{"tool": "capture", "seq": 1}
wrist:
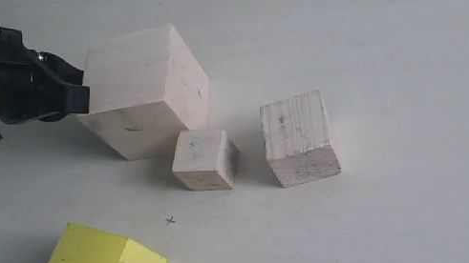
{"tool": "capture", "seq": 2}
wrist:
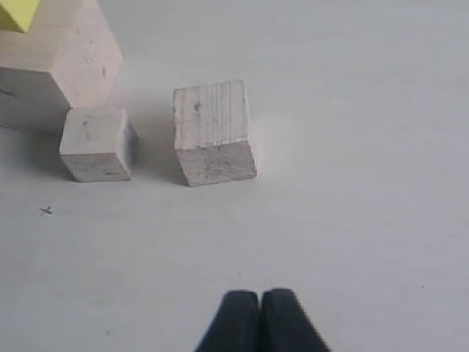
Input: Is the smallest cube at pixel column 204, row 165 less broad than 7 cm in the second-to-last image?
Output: Yes.
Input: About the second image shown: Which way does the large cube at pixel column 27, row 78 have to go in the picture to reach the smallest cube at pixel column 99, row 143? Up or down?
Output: Down.
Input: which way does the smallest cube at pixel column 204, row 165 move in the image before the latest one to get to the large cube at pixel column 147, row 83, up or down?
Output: Up.
